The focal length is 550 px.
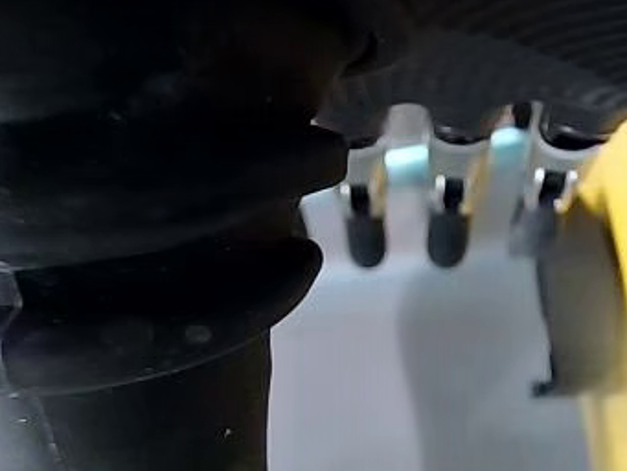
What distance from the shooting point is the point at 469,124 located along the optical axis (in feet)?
0.384

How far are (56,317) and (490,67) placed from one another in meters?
0.076

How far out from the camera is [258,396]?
2.97 inches

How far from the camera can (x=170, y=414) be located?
0.217 feet

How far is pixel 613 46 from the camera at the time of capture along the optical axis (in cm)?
8.9

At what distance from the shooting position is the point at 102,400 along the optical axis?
0.211 feet

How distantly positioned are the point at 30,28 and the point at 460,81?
71 millimetres

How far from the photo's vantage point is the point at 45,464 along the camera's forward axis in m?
0.065

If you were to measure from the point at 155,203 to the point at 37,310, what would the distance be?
17mm

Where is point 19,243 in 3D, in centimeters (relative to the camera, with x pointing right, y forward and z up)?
(-2.6, 5.5, -0.1)

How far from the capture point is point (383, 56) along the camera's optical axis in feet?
0.268

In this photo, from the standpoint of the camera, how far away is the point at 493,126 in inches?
4.74

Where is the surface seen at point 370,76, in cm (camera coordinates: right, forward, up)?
(1.0, 9.7, 2.5)

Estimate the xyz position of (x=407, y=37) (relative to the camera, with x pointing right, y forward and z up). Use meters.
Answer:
(0.013, 0.081, 0.026)

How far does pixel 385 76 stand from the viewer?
0.100 m
